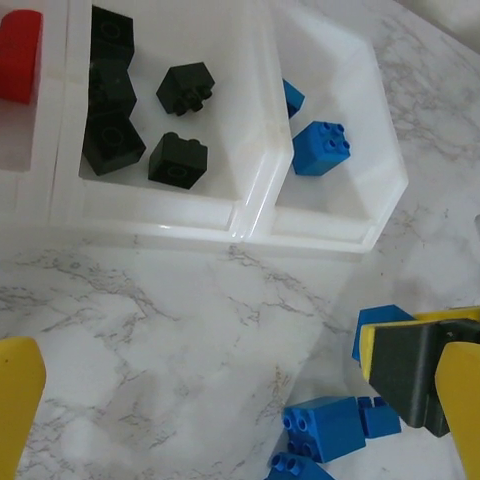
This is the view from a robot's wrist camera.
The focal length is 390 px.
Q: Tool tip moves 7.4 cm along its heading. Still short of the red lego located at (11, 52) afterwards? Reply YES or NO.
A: YES
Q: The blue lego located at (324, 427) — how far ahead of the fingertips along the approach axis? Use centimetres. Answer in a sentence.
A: I'd say 8.6 cm.
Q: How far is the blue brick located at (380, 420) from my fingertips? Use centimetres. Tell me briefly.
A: About 22.0 cm straight-line.
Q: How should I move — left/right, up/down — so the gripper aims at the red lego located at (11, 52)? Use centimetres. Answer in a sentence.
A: The offset is 13.3 cm left and 5.6 cm up.
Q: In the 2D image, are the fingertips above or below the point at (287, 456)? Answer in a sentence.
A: In the 2D image, the fingertips are above the point at (287, 456).
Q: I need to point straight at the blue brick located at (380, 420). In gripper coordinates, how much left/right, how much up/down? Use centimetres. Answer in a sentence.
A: To line the gripper up with the blue brick located at (380, 420) in its own frame, it should move 9.7 cm right and 16.8 cm down.
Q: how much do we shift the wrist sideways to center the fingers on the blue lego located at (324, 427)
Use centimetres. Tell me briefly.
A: Best guess: 5.3 cm right.
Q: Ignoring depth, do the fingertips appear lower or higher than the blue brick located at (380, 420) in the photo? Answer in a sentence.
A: The fingertips are higher in the photo.
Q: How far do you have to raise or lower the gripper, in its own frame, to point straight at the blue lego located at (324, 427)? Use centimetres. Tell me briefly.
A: Roughly 15.1 cm down.
